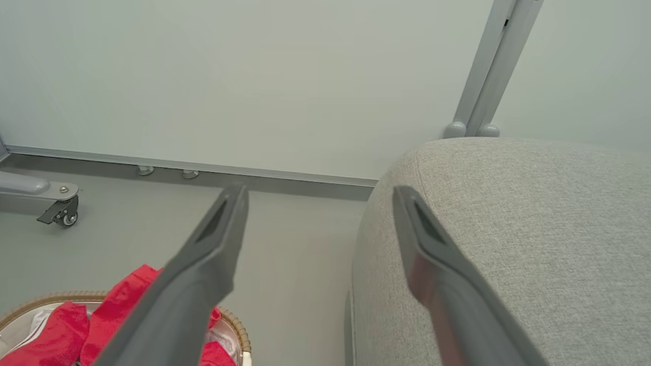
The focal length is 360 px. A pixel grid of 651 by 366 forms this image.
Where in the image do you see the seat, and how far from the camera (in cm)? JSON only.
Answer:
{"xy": [573, 254], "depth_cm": 28.3}

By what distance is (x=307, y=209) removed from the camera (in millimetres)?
816

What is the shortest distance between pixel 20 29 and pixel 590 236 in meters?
0.887

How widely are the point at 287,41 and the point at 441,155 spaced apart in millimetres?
362

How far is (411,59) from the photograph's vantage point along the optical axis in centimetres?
64.6

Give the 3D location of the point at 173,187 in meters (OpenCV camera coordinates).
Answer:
(-0.354, 0.011, 0.824)

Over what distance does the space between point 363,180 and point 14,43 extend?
0.739 meters

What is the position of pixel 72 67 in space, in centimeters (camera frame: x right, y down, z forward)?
(-48.3, -22.0, 64.7)

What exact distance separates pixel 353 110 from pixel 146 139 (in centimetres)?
44.2

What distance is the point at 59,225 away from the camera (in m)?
0.697

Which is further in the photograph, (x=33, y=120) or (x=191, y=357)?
(x=33, y=120)

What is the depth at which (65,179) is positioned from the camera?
808 mm

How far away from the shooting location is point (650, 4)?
1.912ft

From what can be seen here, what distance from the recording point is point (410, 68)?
25.83 inches

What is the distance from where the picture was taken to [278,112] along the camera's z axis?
71.0 cm

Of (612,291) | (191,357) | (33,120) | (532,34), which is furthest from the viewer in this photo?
(33,120)

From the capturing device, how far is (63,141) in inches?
29.44

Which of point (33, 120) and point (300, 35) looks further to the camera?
point (33, 120)
